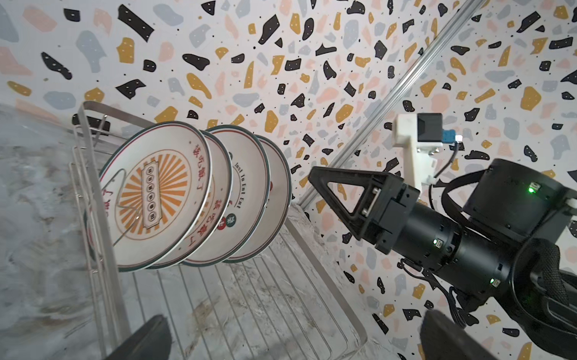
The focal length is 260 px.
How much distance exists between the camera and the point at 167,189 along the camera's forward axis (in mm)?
317

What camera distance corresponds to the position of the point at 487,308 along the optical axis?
61.1 centimetres

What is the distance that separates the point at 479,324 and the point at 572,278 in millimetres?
482

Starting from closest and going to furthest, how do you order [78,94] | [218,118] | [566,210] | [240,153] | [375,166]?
1. [566,210]
2. [240,153]
3. [78,94]
4. [218,118]
5. [375,166]

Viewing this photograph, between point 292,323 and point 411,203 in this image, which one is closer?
point 411,203

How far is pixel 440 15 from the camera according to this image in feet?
2.48

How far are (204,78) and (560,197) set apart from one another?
1.857 ft

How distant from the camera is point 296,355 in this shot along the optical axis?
1.343 feet

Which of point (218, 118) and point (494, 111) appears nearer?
point (218, 118)

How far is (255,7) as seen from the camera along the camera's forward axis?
0.51m

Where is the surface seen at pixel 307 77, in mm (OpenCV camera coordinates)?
(50, -246, 665)

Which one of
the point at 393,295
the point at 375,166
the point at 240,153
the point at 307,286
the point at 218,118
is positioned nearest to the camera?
the point at 240,153

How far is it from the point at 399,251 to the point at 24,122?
54.9cm

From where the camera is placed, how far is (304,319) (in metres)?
0.48

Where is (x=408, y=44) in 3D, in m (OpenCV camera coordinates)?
(0.363, -0.380, 0.766)

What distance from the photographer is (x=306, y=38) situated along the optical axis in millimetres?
598

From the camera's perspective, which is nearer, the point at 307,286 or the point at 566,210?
the point at 566,210

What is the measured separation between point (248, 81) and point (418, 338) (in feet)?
2.49

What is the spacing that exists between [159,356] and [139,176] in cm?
30.0

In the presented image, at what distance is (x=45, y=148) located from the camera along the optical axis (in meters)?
0.39

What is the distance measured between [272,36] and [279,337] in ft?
1.80

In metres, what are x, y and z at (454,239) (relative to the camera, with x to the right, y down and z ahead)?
(0.165, 0.055, 0.248)

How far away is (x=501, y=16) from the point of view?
0.73 m
